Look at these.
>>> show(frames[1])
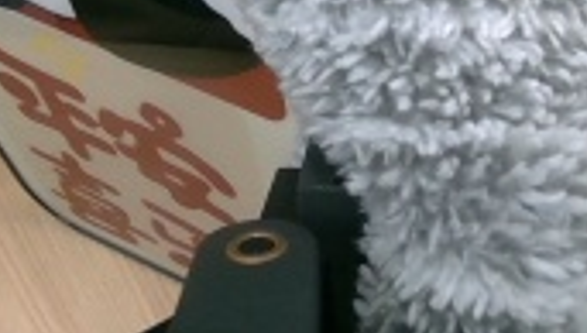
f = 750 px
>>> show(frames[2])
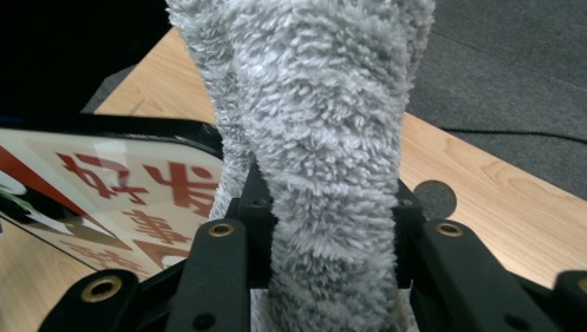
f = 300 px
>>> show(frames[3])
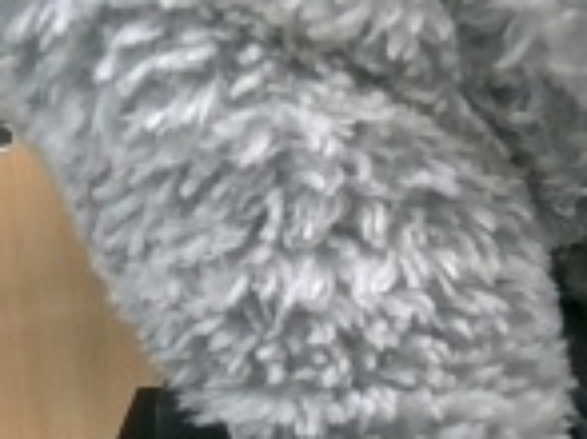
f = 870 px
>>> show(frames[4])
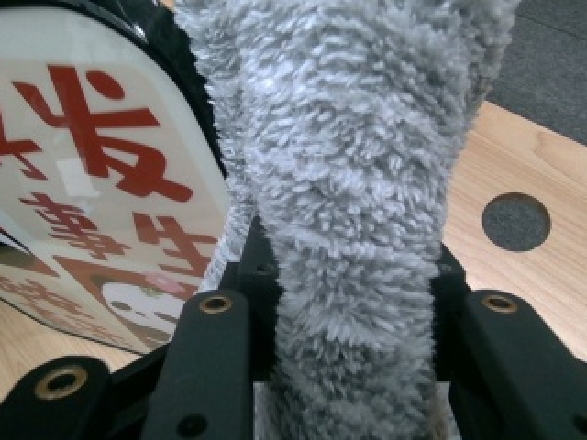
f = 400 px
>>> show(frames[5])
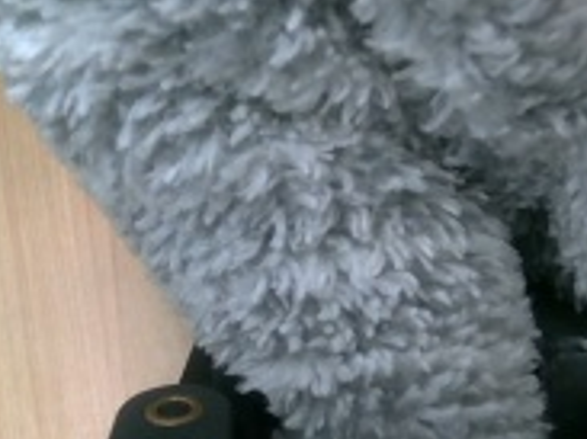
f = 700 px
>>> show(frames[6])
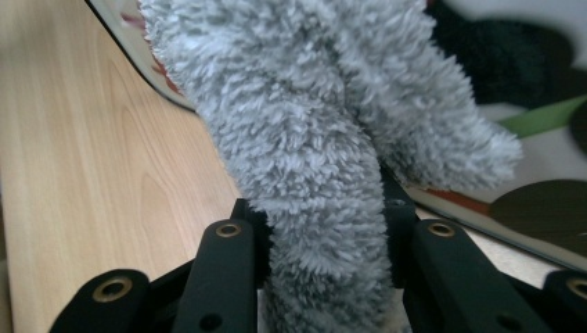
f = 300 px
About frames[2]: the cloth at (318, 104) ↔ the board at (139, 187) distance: 0.140 metres
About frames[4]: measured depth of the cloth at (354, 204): 0.071 metres
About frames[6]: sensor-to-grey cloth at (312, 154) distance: 0.072 metres
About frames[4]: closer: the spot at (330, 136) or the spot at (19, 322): the spot at (330, 136)
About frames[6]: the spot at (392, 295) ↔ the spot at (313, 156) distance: 0.042 metres
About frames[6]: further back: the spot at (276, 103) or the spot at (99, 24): the spot at (99, 24)
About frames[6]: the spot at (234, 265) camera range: 0.063 metres
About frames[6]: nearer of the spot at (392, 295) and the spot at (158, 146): the spot at (392, 295)
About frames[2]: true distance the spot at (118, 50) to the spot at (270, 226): 1.385 metres
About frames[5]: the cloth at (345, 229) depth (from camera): 0.070 metres
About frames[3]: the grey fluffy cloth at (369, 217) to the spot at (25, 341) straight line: 0.305 metres
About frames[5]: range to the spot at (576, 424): 0.075 metres
